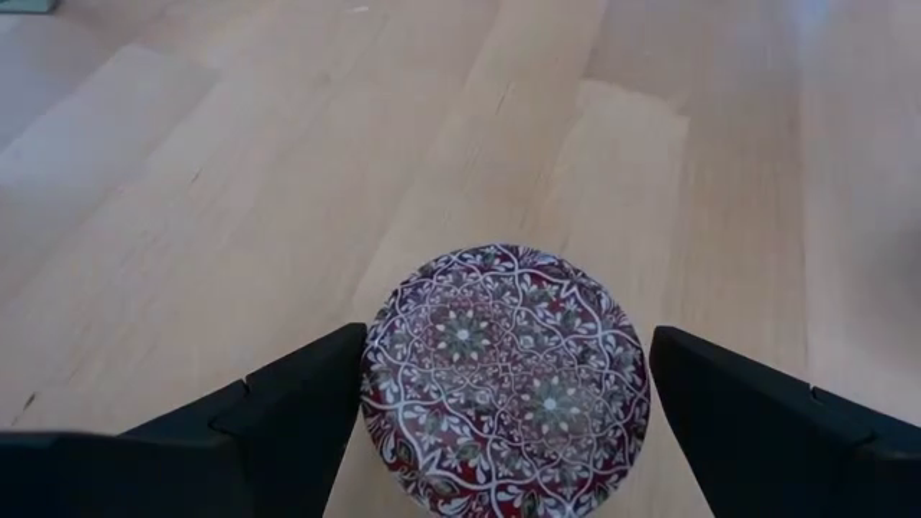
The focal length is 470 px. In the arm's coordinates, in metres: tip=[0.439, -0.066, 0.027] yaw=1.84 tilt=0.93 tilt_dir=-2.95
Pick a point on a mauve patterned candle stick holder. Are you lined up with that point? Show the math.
Mauve patterned candle stick holder: pixel (502, 396)
Where the gripper would land if lowered straight down: (507, 344)
Error right in the picture ≈ -0.003 m
Error up in the picture ≈ -0.015 m
Picture right, in the arm's axes = (cos(yaw), sin(yaw)) = (cos(1.84), sin(1.84)) = (-0.266, 0.964)
Picture up, in the arm's axes = (-sin(yaw), cos(yaw)) = (-0.964, -0.266)
Move = error right * picture right + error up * picture up = -0.003 * (-0.266, 0.964) + (-0.015) * (-0.964, -0.266) = (0.015, 0.001) m
Goal = tip + move = (0.439, -0.066) + (0.015, 0.001) = (0.454, -0.065) m
Distance to move = sqrt(0.015^2 + 0.001^2) = 0.015 m
Lined up (within 0.02 m)? 0.015 < 0.02, so yes
